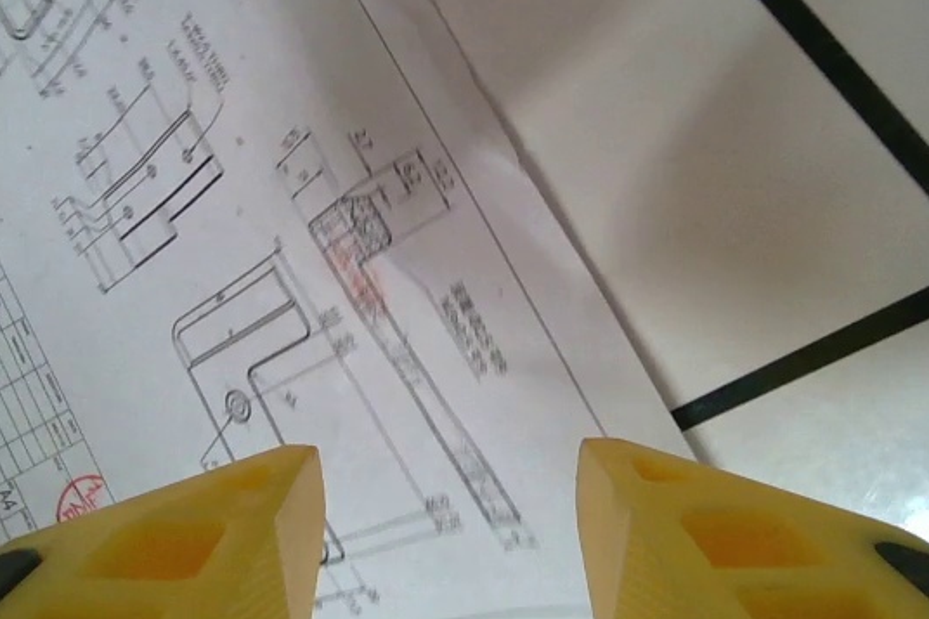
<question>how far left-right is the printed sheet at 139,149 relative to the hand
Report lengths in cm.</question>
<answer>7.6 centimetres left.</answer>
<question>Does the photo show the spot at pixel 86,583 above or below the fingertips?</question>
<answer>Below.</answer>
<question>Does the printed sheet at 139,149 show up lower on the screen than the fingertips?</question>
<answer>No.</answer>
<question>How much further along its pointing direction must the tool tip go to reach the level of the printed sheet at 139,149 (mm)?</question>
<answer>Approx. 94 millimetres.</answer>
